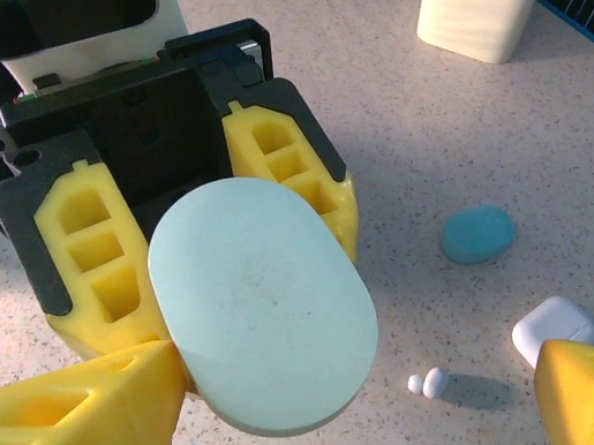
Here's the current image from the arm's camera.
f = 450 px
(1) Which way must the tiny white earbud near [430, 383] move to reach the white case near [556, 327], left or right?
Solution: right
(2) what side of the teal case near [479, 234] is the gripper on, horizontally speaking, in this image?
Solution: left
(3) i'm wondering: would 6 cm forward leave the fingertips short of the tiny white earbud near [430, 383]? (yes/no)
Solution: yes
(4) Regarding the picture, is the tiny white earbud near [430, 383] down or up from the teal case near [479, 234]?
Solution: down
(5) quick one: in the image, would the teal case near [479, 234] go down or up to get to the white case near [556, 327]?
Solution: down
